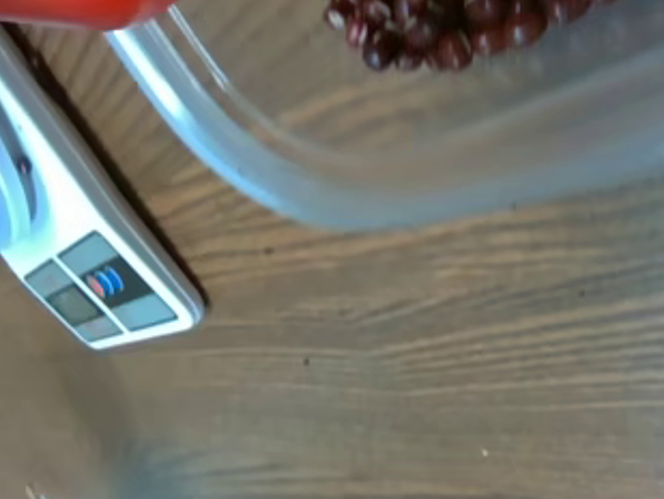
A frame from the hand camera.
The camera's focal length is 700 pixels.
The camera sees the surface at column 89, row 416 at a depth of 23.5 inches.
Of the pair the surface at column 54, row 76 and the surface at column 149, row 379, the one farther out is the surface at column 149, row 379.
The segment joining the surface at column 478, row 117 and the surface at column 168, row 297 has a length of 7.4 inches.
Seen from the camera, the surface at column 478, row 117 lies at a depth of 6.9 inches.
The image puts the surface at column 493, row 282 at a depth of 8.0 inches.
